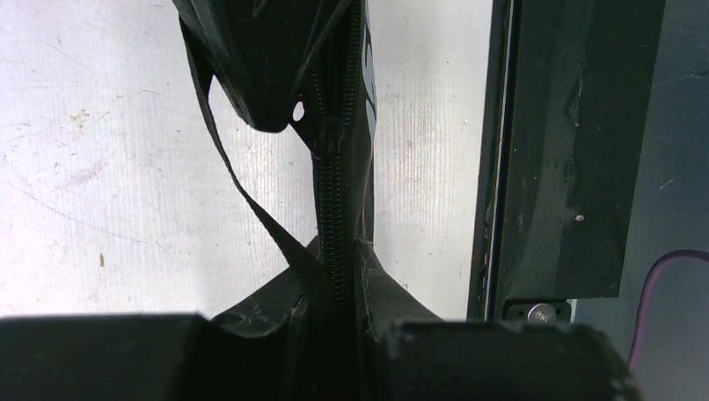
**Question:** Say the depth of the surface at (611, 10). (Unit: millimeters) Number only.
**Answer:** 335

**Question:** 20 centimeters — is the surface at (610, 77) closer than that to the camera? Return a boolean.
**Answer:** False

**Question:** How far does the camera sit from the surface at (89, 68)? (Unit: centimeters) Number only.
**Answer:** 30.8

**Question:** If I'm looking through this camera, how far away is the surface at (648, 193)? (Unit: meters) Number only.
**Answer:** 0.375

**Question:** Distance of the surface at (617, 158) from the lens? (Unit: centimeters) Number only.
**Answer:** 36.4

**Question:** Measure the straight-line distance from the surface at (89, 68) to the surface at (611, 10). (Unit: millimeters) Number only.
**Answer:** 451

